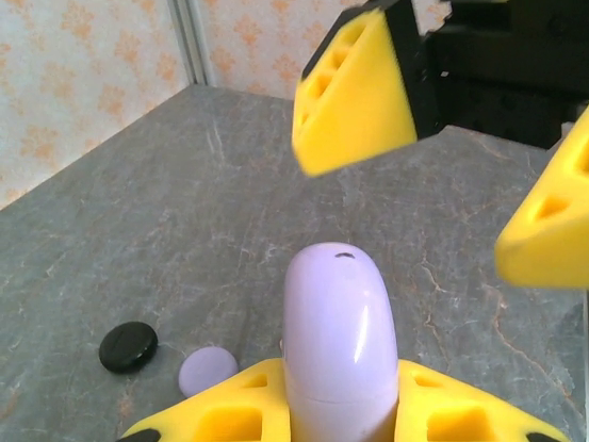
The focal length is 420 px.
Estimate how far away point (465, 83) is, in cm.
17.3
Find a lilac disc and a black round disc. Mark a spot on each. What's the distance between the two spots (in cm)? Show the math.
Lilac disc: at (209, 366), depth ≈ 35.4 cm
Black round disc: at (129, 346), depth ≈ 37.0 cm
Difference in the image plane ≈ 7.7 cm
Depth difference = 37.0 - 35.4 = 1.6 cm
Straight-line distance = √(difference in the image plane² + depth difference²) = √(7.7² + 1.6²) = 7.9 cm
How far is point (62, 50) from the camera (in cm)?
60.2
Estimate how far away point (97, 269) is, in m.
0.465
